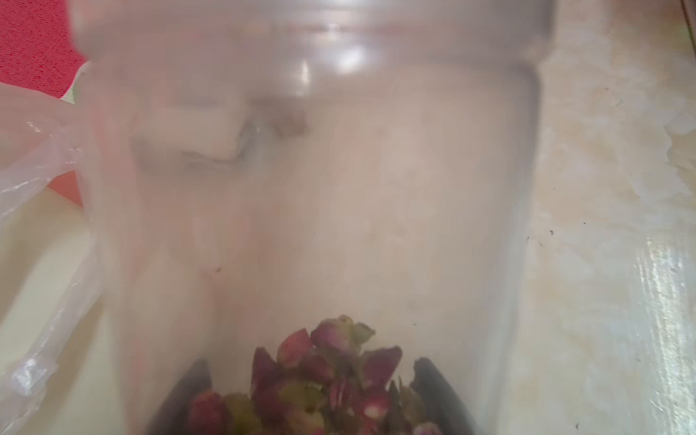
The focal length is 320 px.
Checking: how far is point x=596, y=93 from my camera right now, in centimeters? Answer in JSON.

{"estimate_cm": 31.8}

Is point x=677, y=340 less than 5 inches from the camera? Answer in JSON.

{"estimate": false}

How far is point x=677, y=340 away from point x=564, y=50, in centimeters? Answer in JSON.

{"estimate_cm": 26.1}

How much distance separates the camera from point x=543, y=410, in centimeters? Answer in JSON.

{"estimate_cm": 23.5}

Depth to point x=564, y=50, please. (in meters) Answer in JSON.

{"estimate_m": 0.348}

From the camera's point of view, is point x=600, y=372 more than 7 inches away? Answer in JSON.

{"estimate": true}

